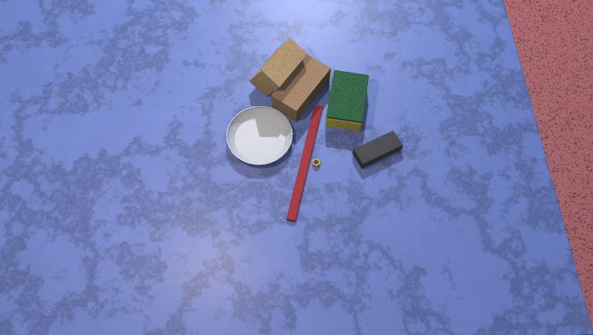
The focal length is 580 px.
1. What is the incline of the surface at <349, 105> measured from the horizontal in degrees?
0 deg
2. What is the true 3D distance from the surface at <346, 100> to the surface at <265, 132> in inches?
6 inches
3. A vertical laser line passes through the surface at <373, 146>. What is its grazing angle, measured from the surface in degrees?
90 deg
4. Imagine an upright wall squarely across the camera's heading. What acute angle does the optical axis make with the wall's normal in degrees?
66 deg
